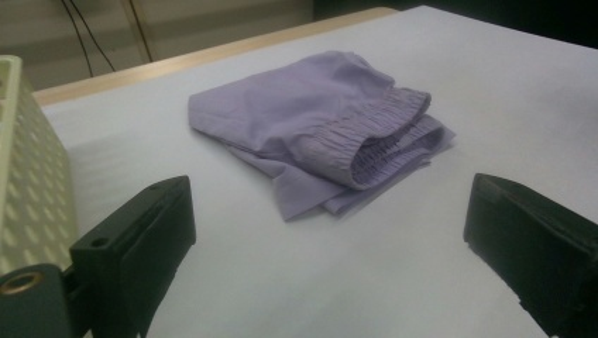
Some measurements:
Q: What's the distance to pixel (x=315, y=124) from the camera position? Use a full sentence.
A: Pixel (x=315, y=124) sits 0.244 meters from the camera.
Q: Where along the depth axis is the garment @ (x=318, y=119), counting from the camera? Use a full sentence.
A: The garment @ (x=318, y=119) lies at roughly 0.253 meters from the camera.
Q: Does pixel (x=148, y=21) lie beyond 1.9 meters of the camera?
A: No.
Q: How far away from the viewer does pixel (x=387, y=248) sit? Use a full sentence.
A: Pixel (x=387, y=248) sits 0.194 meters from the camera.
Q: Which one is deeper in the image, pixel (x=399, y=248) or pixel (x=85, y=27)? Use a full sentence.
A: Between pixel (x=399, y=248) and pixel (x=85, y=27), the one that lies farther from the camera is pixel (x=85, y=27).
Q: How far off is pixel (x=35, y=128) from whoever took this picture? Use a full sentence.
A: The z-distance from the camera to pixel (x=35, y=128) is 0.197 meters.
